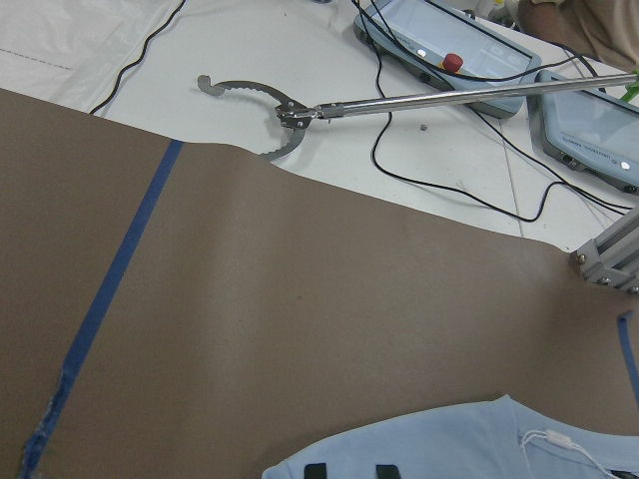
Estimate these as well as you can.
Question: Is the spot at column 489, row 33 nearer the camera than the spot at column 50, row 96, or is it the reverse?
[A] the spot at column 50, row 96
[B] the spot at column 489, row 33
Answer: A

Question: Tell me the distance from the camera to the spot at column 239, row 233.
[A] 13 inches
[B] 24 inches
[C] 44 inches
[D] 79 inches
Answer: A

Question: What's the camera's distance to the spot at column 484, row 258?
[A] 16 inches
[B] 9 inches
[C] 6 inches
[D] 3 inches
Answer: A

Question: If I drew a straight line from the spot at column 50, row 96 to the spot at column 477, row 42, how long would it be?
[A] 26 inches
[B] 13 inches
Answer: A

Question: Using depth, how far is the spot at column 484, row 258 from the spot at column 118, row 255?
[A] 7 inches
[B] 11 inches
Answer: B

